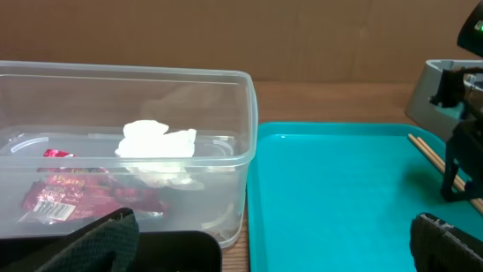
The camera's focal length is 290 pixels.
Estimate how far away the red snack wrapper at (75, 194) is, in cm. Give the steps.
Physical size: about 10.0 cm
Edges: (24, 197), (156, 190)
Size in the image = sqrt((156 - 24)^2 + (197 - 190)^2) = 132 px
Distance from the camera = focal length * physical size / size in the image = 290 * 10.0 / 132 = 22.0 cm
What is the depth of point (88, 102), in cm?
36.6
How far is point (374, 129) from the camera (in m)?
0.46
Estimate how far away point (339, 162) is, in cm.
39.6
